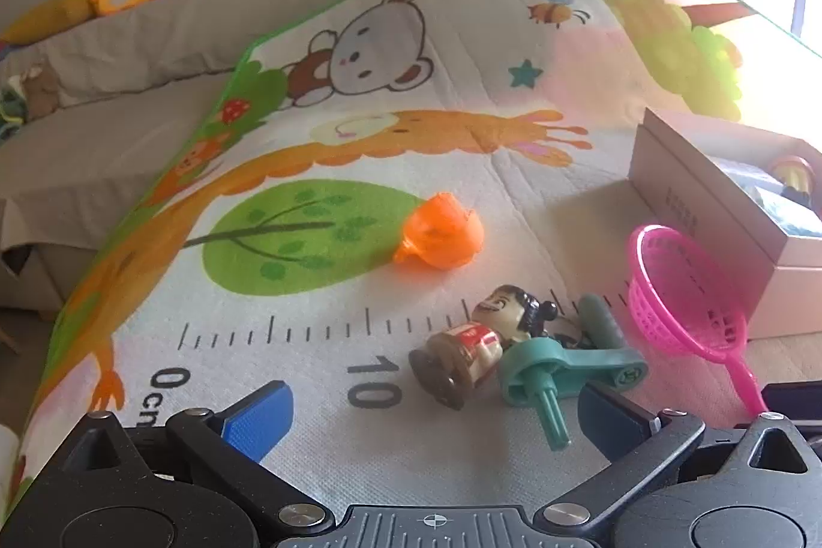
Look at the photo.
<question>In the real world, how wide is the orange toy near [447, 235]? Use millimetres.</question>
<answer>48mm</answer>
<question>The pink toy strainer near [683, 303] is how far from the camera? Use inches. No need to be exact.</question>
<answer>Somewhere near 8in.</answer>
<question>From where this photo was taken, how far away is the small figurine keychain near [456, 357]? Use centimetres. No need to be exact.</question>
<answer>It's about 18cm away.</answer>
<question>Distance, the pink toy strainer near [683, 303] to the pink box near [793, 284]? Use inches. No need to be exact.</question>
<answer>approx 3in</answer>
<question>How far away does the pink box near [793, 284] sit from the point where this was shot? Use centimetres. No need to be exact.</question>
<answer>Approximately 18cm.</answer>
